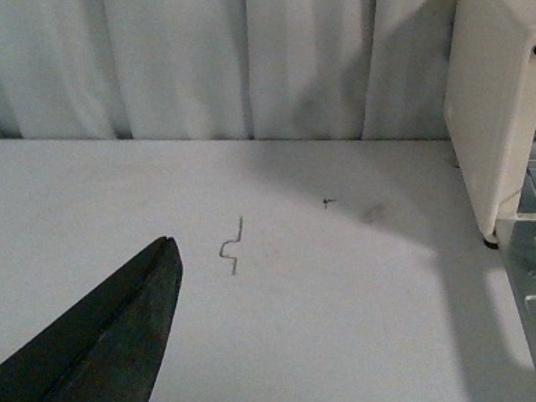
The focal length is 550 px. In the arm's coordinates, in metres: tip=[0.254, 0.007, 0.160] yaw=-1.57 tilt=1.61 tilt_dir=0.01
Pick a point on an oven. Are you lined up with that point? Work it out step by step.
Oven: pixel (495, 90)
Going straight down, the gripper lands: below the picture
Gap right in the picture ≈ 0.109 m
Gap up in the picture ≈ 0.298 m
Picture right, in the arm's axes = (cos(yaw), sin(yaw)) = (cos(-1.57), sin(-1.57)) = (0.001, -1.000)
Picture up, in the arm's axes = (-sin(yaw), cos(yaw)) = (1.000, 0.001)
Move = gap right × picture right + gap up × picture up = 0.109 × (0.001, -1.000) + 0.298 × (1.000, 0.001) = (0.298, -0.109) m
Target = tip + move = (0.254, 0.007) + (0.298, -0.109) = (0.552, -0.102) m
Distance to move = √(0.298² + (-0.109)²) = 0.317 m
Lined up (within 0.02 m)? 0.317 ≥ 0.02, so no
